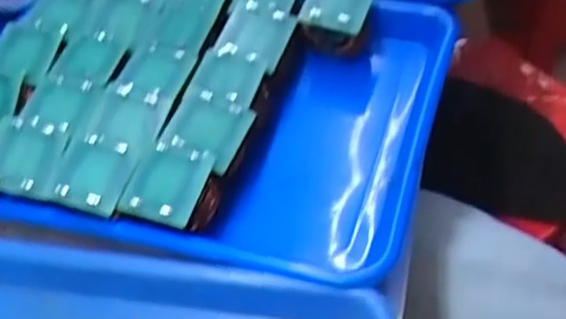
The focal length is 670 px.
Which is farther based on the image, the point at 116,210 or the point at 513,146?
the point at 513,146

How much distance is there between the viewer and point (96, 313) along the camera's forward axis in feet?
1.277

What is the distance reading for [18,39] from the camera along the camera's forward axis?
511 millimetres

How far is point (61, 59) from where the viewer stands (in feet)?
1.616

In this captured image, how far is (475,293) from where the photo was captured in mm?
454

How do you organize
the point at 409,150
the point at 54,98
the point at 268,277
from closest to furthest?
the point at 268,277
the point at 409,150
the point at 54,98

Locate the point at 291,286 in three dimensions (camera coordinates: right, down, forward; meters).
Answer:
(0.005, 0.071, 0.369)

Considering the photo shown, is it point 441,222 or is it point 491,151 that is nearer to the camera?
point 441,222

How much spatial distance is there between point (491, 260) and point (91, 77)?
0.307 m

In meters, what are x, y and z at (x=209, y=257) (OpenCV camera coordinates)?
(-0.042, 0.056, 0.381)

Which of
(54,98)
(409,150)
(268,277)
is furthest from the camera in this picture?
(54,98)

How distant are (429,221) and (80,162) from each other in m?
0.235

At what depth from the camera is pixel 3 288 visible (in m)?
0.403

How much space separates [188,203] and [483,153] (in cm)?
45.1

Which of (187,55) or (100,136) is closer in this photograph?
(100,136)

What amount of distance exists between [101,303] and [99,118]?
122mm

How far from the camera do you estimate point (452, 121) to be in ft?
2.437

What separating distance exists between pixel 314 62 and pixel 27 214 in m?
0.230

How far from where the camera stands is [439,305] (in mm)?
457

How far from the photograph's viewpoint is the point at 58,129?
439 mm

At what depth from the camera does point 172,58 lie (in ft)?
1.577

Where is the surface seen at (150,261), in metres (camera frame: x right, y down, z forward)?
(-0.076, 0.059, 0.386)
